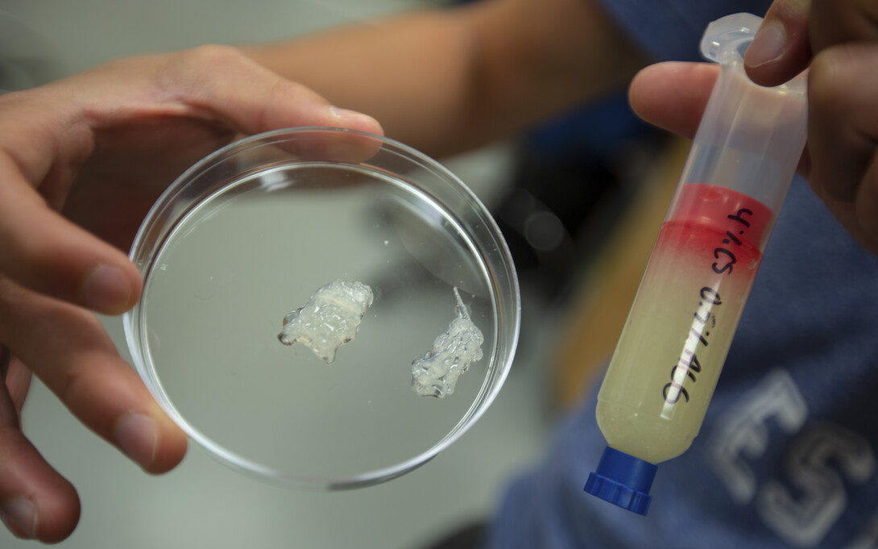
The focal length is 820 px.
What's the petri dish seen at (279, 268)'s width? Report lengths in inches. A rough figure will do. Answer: 4 in
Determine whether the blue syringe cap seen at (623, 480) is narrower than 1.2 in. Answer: yes
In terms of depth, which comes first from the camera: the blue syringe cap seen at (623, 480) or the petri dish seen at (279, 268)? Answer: the blue syringe cap
